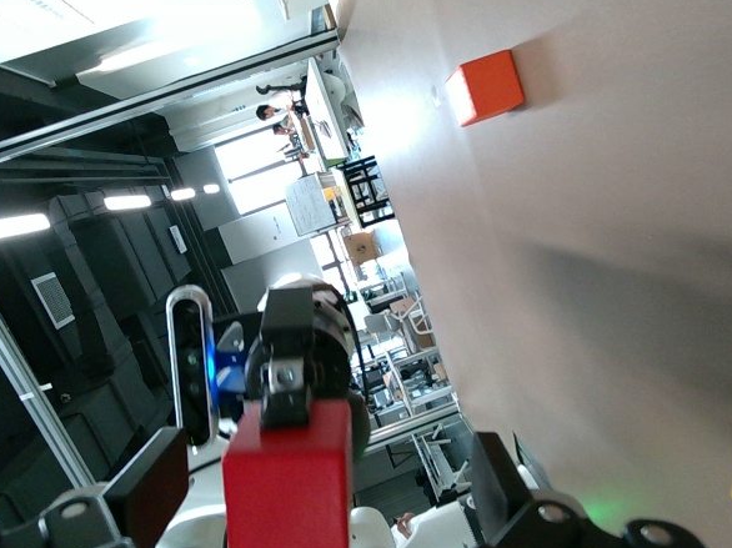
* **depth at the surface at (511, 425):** 0.88 m.
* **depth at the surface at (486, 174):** 0.58 m.
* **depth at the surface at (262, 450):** 0.22 m.
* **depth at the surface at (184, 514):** 0.45 m.
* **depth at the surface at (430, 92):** 0.67 m.
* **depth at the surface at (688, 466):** 0.38 m.
